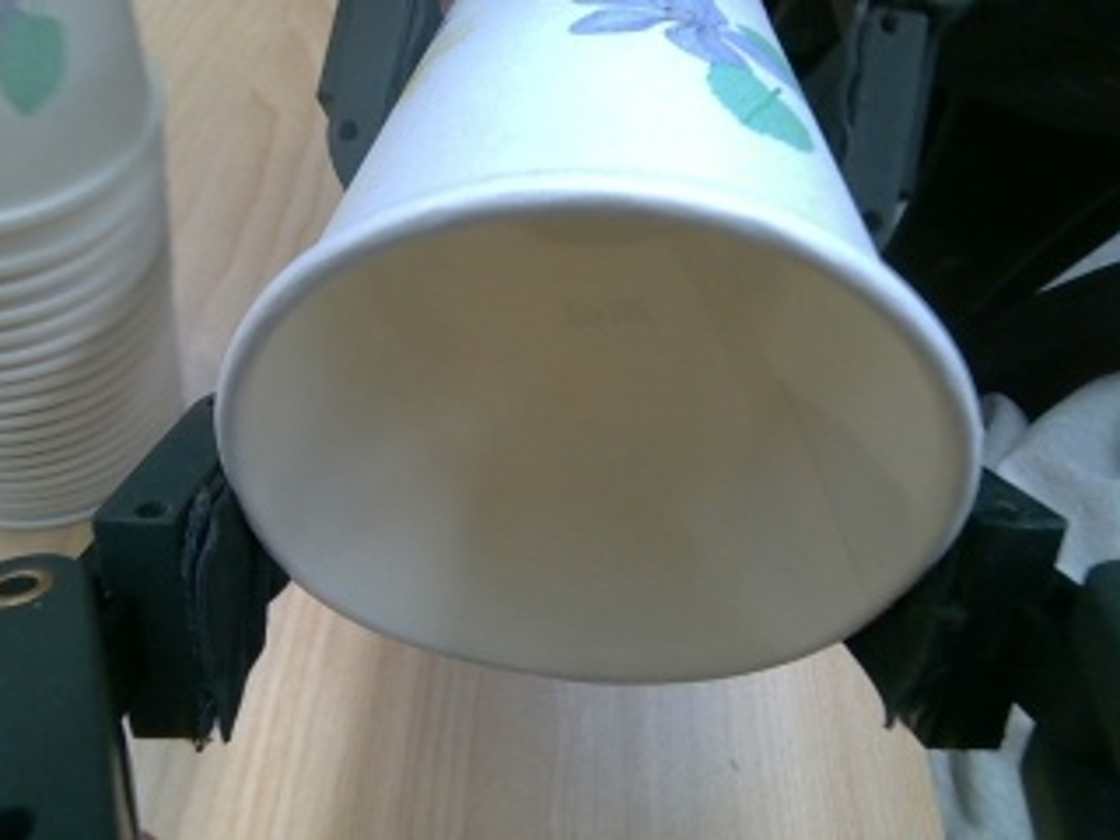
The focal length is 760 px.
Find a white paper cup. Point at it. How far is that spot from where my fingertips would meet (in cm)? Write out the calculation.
Where the fingertips would meet: at (522, 433), depth ≈ 11.2 cm
White paper cup: at (642, 519), depth ≈ 9.6 cm
Forward = object depth − fingertip depth = 9.6 − 11.2 = -1.6 cm
Right of the fingertips ≈ 1.4 cm
Down from the fingertips ≈ 1.1 cm
Distance = √(forward² + right² + down²) = √((-1.6)² + 1.4² + 1.1²) = 2.4 cm
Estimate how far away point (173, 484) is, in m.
0.07
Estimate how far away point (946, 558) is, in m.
0.07
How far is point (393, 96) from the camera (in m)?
0.09
